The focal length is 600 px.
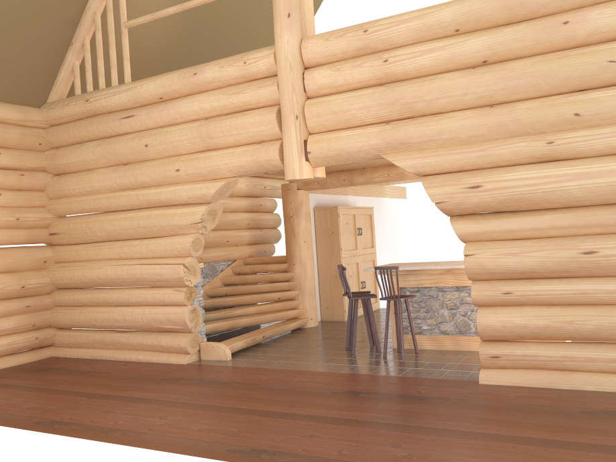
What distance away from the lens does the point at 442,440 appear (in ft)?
16.6

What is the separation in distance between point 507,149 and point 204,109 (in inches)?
176

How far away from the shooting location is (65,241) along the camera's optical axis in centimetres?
1067

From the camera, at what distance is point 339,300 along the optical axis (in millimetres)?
12492

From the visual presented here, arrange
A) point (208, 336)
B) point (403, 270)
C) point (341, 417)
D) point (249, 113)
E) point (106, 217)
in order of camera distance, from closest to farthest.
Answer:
point (341, 417) < point (249, 113) < point (403, 270) < point (106, 217) < point (208, 336)

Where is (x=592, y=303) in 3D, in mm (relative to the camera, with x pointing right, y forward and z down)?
(3048, 6320, 772)

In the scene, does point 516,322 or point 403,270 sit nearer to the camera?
point 516,322

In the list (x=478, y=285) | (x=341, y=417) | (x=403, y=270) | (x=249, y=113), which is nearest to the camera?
(x=341, y=417)

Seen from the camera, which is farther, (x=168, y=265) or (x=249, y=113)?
(x=168, y=265)

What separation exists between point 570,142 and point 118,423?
18.5 feet

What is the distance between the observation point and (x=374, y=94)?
24.5 ft

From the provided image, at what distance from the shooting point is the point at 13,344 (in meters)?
10.00

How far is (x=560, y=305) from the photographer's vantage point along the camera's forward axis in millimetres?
6521

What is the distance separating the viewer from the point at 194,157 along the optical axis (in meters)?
9.00

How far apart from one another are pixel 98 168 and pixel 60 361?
130 inches

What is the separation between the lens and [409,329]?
9129 mm

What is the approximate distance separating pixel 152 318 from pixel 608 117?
6.93 meters

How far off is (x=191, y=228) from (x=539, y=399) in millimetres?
5501

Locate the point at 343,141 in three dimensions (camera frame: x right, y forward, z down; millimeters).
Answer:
(452, 7703, -1144)

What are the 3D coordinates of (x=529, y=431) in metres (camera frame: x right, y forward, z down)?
(1.93, 5.14, 1.75)

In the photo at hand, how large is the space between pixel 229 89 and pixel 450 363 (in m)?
4.96

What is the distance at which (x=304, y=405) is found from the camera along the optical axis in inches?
253
